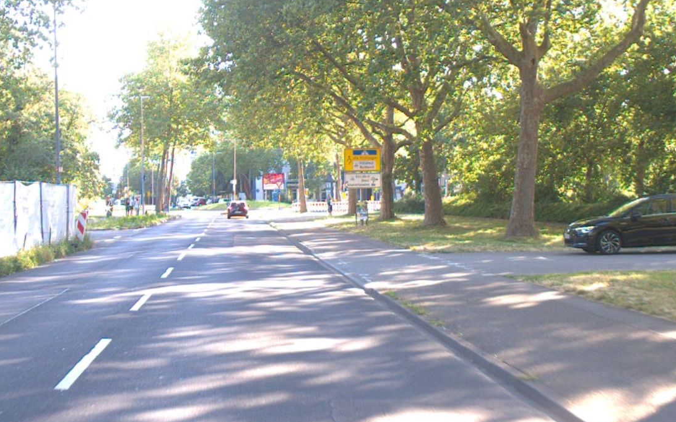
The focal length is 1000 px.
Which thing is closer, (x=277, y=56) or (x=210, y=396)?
(x=210, y=396)

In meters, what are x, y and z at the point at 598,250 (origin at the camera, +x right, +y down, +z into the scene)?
(6.82, 0.99, 26.70)

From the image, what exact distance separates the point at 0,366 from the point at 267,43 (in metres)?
38.6

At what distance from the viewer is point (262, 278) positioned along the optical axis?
856 inches

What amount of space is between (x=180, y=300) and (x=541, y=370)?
8.85 m

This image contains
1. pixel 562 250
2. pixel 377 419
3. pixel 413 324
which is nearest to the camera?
pixel 377 419

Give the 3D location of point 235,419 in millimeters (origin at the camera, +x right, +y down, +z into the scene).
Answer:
(-806, 1553, 7823)

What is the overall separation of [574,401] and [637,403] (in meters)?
0.49

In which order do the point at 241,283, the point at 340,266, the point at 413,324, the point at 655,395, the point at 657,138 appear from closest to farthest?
1. the point at 655,395
2. the point at 413,324
3. the point at 241,283
4. the point at 340,266
5. the point at 657,138

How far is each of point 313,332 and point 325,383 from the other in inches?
143

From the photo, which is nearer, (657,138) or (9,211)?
(9,211)

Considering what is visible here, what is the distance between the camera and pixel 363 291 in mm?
19489

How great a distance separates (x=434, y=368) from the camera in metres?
10.2

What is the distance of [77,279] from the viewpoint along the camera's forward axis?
22440mm

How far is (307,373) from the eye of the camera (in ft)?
32.3

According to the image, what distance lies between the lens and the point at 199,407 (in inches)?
325

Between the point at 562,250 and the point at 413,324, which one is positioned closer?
the point at 413,324

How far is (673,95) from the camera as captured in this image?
3798cm

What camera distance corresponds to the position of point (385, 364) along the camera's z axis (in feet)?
34.2

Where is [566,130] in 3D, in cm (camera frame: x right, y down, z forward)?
(1179, -396, 5256)

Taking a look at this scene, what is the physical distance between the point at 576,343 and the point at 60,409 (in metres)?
6.13

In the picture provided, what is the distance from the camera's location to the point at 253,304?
16.5m

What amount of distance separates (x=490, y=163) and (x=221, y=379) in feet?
186
